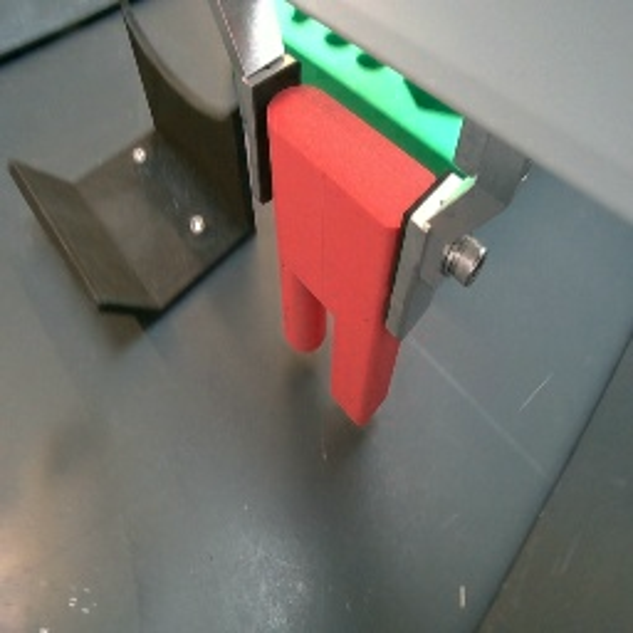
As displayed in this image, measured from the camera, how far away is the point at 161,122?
0.294 m

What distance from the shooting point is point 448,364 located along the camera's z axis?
22.8cm

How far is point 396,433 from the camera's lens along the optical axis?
210 mm

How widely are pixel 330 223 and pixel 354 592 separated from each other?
5.03 inches

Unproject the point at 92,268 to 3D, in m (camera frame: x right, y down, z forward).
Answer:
(-0.123, -0.022, 0.218)

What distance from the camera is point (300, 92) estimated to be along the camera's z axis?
13.9 cm

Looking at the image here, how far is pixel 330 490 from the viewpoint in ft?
0.647

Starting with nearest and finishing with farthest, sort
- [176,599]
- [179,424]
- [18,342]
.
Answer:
[176,599] < [179,424] < [18,342]

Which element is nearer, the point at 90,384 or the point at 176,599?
the point at 176,599

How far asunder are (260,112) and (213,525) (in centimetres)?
14.4

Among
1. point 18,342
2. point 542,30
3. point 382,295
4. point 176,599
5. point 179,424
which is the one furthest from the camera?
point 18,342

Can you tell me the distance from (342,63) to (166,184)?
14.2cm

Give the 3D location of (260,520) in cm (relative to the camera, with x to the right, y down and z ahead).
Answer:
(-2.4, 7.5, 19.1)

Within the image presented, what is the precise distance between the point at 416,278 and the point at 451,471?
11.5cm

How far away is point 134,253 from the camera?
0.836 feet

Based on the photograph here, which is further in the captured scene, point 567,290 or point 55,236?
point 567,290

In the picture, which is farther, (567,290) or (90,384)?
(567,290)

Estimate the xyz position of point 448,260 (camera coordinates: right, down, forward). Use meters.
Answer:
(0.040, -0.012, 0.110)

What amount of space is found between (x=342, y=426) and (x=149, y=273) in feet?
0.466

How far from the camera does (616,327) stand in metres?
0.239

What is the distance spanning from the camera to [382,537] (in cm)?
18.7

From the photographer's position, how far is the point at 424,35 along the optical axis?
0.238 feet

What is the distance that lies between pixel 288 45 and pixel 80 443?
0.797 ft
